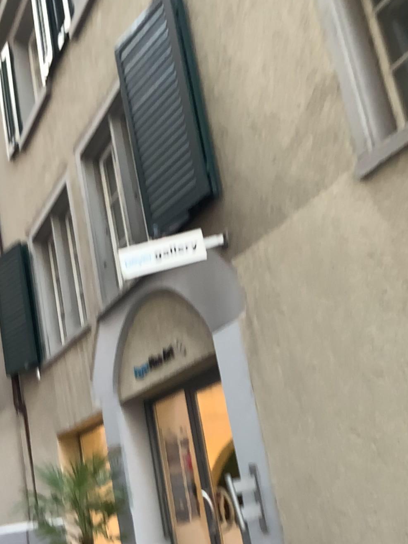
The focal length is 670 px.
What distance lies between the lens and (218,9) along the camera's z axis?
4.37 metres

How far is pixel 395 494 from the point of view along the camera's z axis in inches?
118

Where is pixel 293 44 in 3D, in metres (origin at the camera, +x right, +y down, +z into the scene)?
(0.48, -1.21, 3.63)

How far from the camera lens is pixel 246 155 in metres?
4.09

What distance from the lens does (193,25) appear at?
463cm

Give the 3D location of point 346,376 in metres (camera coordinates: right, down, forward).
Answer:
(0.70, 0.52, 3.28)

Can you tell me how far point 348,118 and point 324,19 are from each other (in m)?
0.54

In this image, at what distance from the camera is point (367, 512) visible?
315 centimetres

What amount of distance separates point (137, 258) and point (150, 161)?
78 centimetres

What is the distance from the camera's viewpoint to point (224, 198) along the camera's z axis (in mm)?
4291

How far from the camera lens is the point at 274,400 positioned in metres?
3.82

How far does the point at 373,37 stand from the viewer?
3416 millimetres

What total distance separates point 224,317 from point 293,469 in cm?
108

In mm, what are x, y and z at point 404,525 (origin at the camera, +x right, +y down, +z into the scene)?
(906, 1141, 2935)

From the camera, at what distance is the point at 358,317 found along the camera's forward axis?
321 cm
